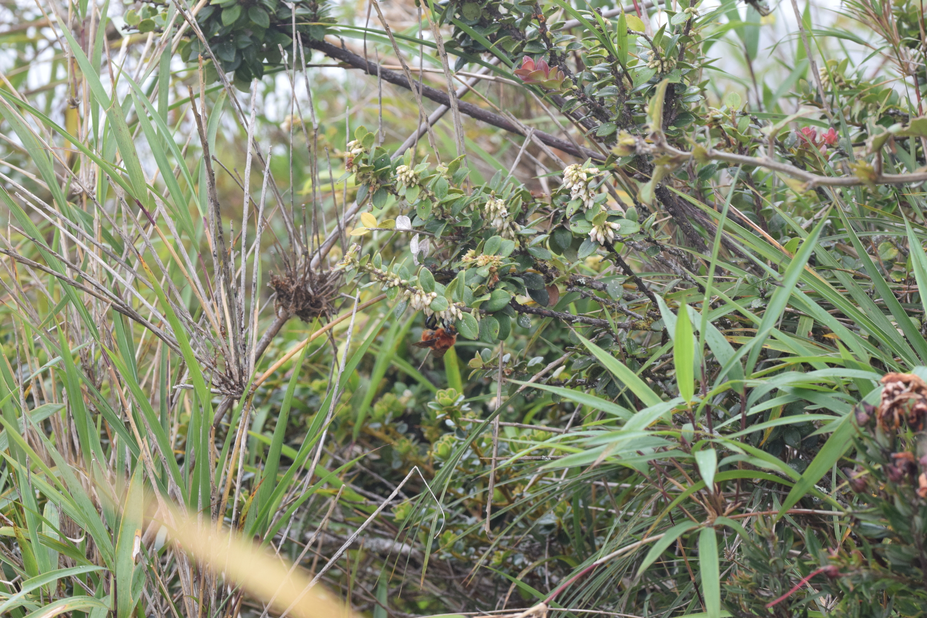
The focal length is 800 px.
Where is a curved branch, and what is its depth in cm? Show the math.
Location: (446, 99)
Opposite edges: (307, 44), (602, 160)
Apparent span = √((602 − 307)² + (160 − 44)²) = 317 px
Physical span ≈ 33.6 cm
Distance = focal length × physical span ÷ apparent span = 800 × 33.6 ÷ 317 = 84.8 cm
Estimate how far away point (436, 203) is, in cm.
66.7
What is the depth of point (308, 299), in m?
0.768
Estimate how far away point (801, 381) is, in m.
0.550
